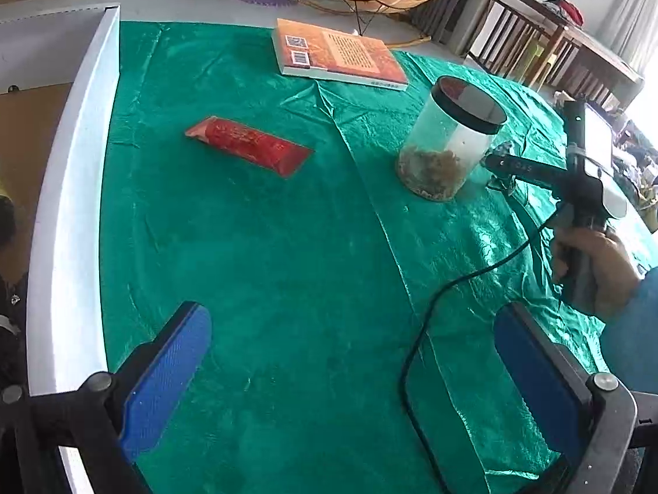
Query: Does a push to the left in the image carry the red packet located at (249, 145) toward or away from the jar?
A: toward
B: away from
Result: B
Query: If you cut the photo in half but wanted to keep the jar, which half would you throw away, right or left?
A: left
B: right
Result: A
